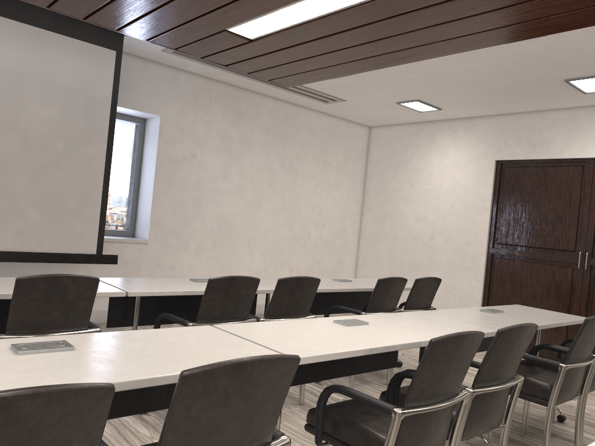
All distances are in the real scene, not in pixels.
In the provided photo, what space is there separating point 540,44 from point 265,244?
4088mm

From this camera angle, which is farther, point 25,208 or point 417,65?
point 417,65

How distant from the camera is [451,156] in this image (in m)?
7.11

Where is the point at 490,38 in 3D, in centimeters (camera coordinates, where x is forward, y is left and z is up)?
(300, -112, 107)

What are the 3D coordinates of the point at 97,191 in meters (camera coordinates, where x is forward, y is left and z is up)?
(4.83, 1.87, 0.29)

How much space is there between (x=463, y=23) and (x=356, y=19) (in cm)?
59

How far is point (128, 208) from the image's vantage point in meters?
6.13

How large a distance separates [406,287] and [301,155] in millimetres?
3084

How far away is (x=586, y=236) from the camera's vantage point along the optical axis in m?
5.78

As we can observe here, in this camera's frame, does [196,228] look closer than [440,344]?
No

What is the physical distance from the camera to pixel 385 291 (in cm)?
405

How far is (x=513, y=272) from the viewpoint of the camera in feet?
20.9

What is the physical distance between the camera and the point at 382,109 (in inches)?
274

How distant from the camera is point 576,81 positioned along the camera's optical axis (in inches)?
197

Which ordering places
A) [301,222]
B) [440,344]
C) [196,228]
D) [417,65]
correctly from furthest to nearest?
[301,222], [196,228], [417,65], [440,344]

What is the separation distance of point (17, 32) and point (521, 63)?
14.4 ft

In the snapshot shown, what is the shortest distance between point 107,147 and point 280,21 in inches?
98.7

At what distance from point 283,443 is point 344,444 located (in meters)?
0.71

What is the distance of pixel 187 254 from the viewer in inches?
245

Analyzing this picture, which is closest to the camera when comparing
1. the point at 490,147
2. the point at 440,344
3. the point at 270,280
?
the point at 440,344

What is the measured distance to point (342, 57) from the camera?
3.60 metres

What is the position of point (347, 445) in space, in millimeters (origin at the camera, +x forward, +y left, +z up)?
(2108, -206, -909)
